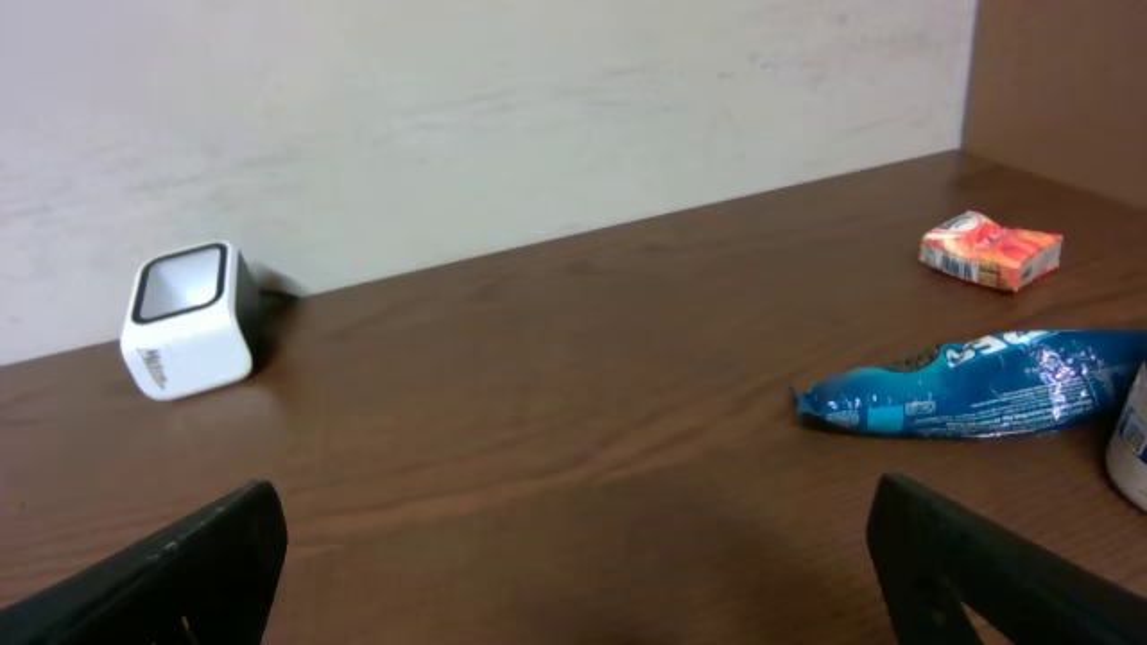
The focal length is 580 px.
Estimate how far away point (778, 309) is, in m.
0.445
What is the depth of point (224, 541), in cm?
7.9
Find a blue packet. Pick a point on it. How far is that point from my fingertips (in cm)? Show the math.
Where the fingertips would meet: at (567, 533), depth ~ 9.5 cm
Blue packet: at (1017, 382), depth ~ 29.5 cm
Forward = object depth - fingertip depth = 29.5 - 9.5 = 20.0 cm
Right of the fingertips ~ 23.0 cm
Down from the fingertips ~ -0.3 cm
Distance = sqrt(forward**2 + right**2 + down**2) = sqrt(20.0**2 + 23.0**2 + (-0.3)**2) = 30.5 cm
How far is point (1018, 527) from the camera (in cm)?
25.9
